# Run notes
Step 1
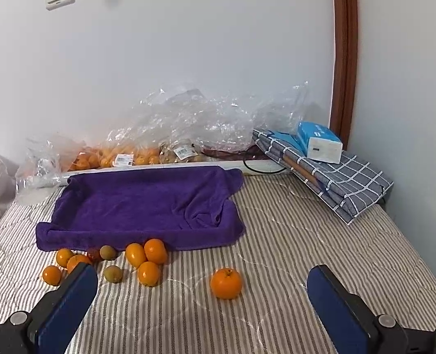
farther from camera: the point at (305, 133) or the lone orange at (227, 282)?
the point at (305, 133)
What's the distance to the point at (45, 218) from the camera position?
46 centimetres
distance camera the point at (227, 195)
46 centimetres
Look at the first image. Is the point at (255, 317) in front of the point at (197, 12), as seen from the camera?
yes
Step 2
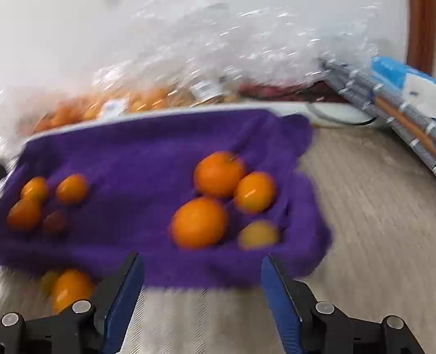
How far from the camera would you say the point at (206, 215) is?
18 centimetres
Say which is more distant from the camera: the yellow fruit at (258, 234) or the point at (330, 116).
the point at (330, 116)
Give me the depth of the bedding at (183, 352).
14 centimetres
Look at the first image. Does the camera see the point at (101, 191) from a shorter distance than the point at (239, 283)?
no
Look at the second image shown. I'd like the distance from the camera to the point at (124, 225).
22 centimetres
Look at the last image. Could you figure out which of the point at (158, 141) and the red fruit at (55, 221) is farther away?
the point at (158, 141)
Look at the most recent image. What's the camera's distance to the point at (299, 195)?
19 centimetres
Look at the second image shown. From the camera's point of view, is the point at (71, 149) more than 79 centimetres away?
no
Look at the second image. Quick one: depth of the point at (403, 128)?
25 centimetres
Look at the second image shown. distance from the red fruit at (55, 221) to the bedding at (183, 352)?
17 centimetres
